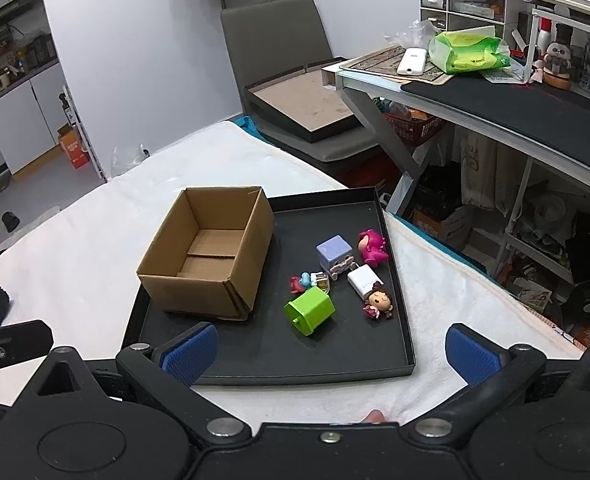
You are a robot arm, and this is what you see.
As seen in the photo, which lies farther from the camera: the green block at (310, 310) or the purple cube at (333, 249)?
the purple cube
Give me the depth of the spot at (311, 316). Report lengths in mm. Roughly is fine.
446 mm
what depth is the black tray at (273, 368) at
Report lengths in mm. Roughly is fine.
443 mm
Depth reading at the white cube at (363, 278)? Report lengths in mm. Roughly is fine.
502 mm
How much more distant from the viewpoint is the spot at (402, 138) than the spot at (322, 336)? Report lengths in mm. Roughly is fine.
341 mm
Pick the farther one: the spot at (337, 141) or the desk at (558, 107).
the spot at (337, 141)
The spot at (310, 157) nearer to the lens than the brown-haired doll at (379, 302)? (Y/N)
N
